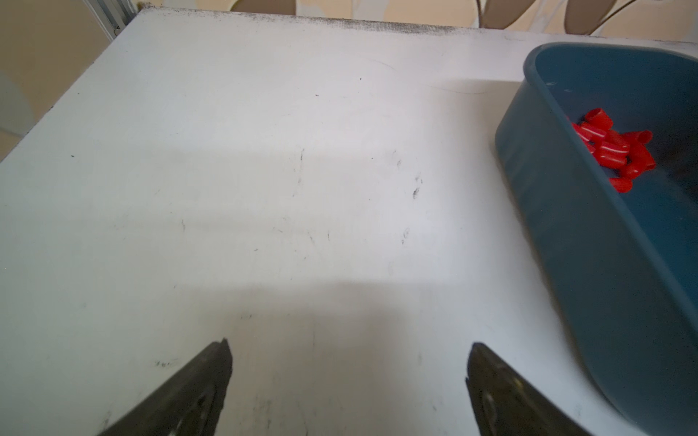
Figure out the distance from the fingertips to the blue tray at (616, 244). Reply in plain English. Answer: Around 0.132 m to the blue tray.
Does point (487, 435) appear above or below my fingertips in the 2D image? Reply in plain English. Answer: In the 2D image, point (487, 435) is below the fingertips.
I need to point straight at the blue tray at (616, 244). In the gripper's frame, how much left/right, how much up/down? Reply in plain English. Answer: You'd move 0.125 m to the right and 0.027 m up.
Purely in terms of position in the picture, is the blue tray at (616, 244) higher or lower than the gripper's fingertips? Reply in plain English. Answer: In the picture, the blue tray at (616, 244) appears higher than the gripper's fingertips.
